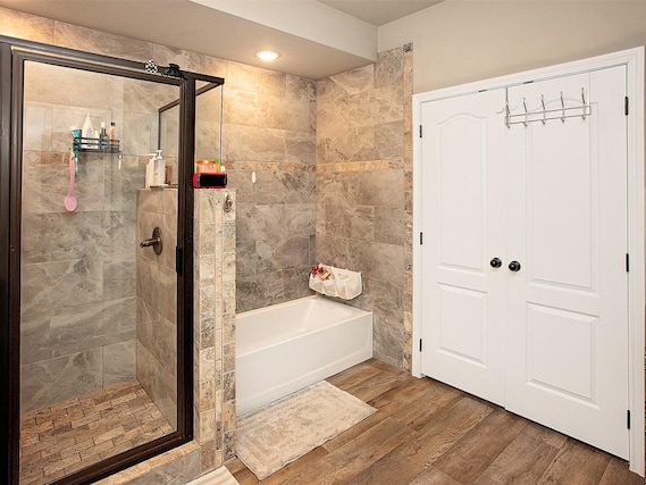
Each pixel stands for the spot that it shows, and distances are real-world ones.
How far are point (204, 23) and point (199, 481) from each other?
267 cm

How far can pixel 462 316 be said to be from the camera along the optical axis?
116 inches

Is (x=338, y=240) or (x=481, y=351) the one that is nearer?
(x=481, y=351)

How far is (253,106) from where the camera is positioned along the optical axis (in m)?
3.46

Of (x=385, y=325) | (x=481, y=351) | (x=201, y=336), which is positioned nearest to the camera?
(x=201, y=336)

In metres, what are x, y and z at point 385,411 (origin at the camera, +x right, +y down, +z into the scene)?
(0.42, 1.13, 2.71)

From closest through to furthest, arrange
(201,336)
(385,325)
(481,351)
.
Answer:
1. (201,336)
2. (481,351)
3. (385,325)

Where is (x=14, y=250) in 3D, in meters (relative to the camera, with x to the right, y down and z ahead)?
(-1.28, 0.03, 1.62)

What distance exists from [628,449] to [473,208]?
159 centimetres

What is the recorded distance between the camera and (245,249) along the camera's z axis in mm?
3492

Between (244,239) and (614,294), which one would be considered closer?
(614,294)

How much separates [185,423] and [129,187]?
1370 millimetres

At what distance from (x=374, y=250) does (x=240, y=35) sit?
1955 mm

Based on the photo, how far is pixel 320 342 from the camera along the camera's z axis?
3117 millimetres

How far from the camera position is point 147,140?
90.8 inches

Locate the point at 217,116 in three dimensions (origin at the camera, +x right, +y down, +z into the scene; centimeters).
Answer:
(-62, -74, 234)

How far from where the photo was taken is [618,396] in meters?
2.25

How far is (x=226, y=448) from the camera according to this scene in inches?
85.0

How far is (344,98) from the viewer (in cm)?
365

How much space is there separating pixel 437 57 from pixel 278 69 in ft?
4.48

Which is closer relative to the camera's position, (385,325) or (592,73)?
(592,73)

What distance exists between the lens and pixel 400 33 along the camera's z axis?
10.6 ft

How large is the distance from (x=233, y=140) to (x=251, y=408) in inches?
82.9
